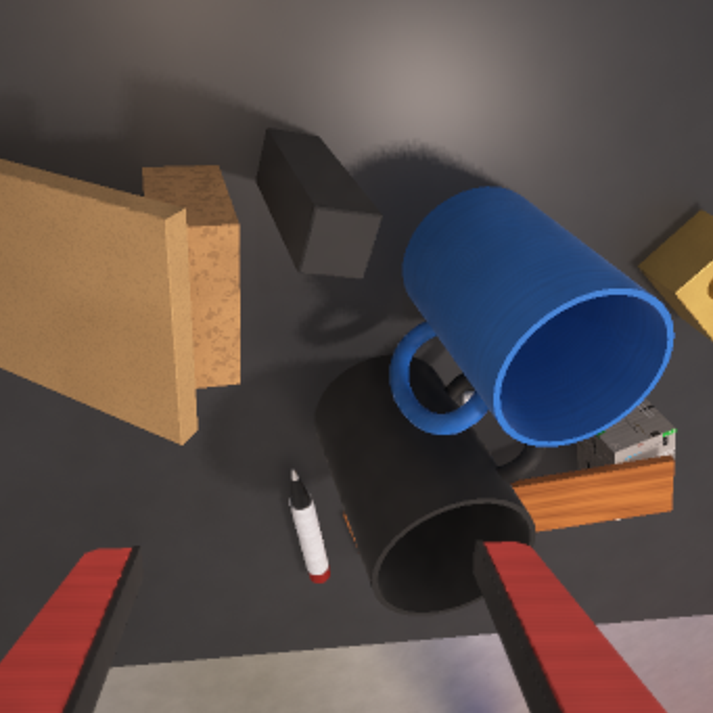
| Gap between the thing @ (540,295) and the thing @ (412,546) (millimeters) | 7mm |
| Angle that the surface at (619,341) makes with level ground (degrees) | 90° |
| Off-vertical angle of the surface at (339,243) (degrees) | 90° |
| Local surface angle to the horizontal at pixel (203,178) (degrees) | 90° |
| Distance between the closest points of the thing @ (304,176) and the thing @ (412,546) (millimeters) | 117mm |
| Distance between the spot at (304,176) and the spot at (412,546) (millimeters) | 232mm |
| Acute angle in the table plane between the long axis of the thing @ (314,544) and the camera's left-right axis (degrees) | 83° |
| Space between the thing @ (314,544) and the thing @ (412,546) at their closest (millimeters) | 23mm |
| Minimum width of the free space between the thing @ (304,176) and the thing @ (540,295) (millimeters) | 67mm |
